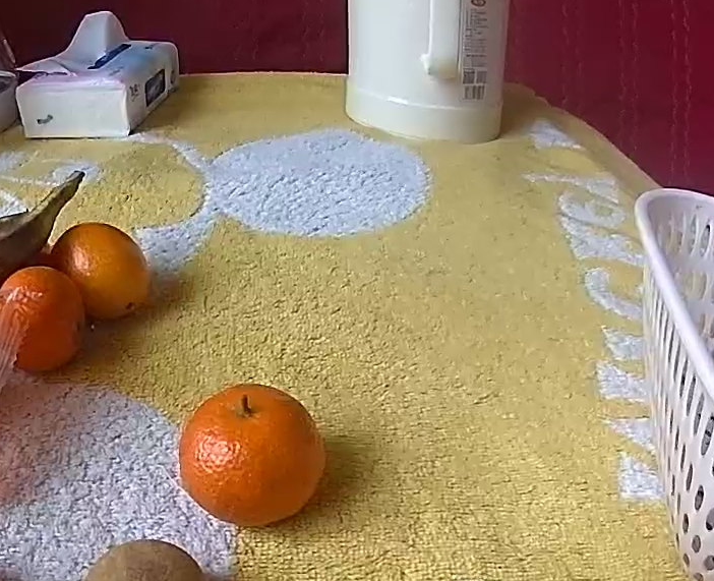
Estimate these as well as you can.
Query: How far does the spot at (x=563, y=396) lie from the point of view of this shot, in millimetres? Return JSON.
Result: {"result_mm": 229}
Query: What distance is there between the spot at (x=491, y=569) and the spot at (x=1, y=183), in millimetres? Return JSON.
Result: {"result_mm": 350}
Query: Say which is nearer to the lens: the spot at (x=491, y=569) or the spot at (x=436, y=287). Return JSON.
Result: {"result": "spot at (x=491, y=569)"}
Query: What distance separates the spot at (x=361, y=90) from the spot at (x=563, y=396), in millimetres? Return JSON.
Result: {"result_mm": 314}
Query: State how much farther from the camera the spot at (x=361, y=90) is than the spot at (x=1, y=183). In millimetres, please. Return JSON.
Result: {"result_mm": 124}
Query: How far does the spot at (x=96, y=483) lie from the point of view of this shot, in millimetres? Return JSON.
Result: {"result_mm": 172}
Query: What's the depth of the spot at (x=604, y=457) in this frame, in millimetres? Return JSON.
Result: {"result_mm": 204}
